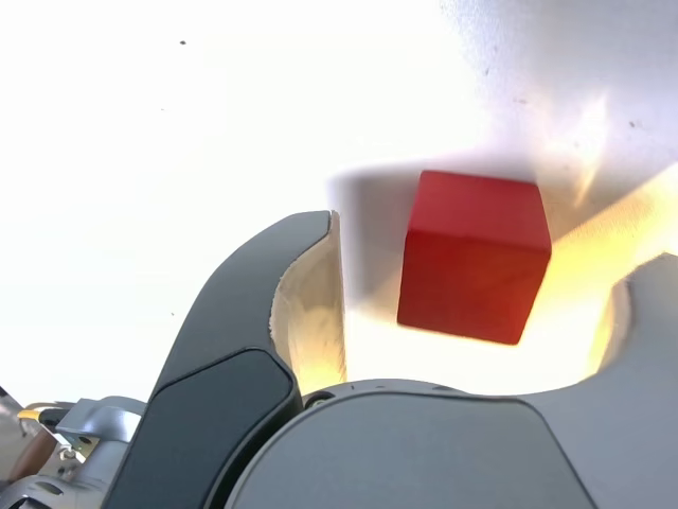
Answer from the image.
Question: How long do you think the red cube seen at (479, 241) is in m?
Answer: roughly 0.054 m

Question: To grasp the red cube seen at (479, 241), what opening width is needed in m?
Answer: roughly 0.038 m

